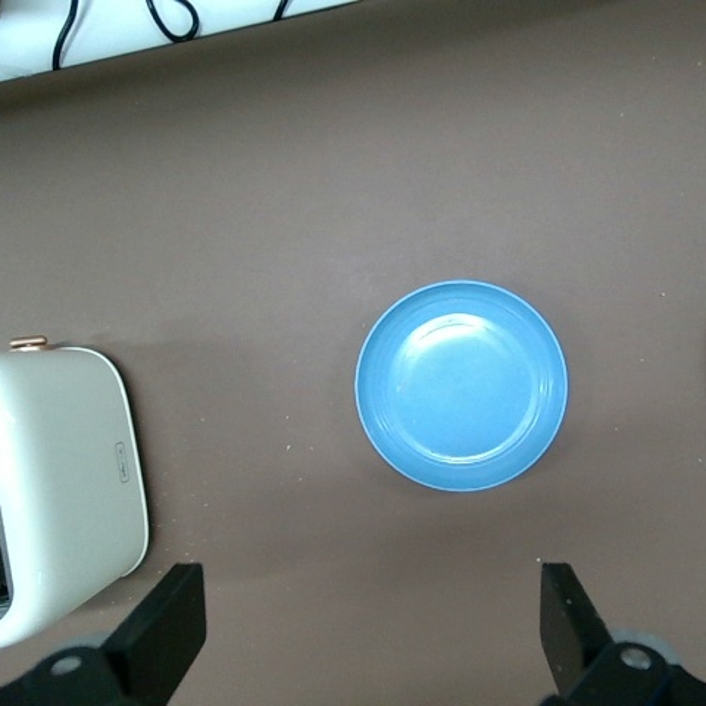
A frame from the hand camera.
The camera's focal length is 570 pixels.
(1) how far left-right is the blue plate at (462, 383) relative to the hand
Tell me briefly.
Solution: 5.9 cm to the right or so.
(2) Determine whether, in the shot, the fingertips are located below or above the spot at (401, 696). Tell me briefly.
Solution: The fingertips appear above the spot at (401, 696) in the shot.
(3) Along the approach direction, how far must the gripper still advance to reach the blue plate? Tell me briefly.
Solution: 38.8 cm or so.
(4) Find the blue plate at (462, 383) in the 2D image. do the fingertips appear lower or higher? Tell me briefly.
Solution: The fingertips are lower in the 2D image.
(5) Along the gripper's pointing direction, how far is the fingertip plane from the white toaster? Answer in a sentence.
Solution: I'd say 25.5 cm.
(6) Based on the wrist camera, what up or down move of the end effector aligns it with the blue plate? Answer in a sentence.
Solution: Moving 0.5 cm up aligns it.
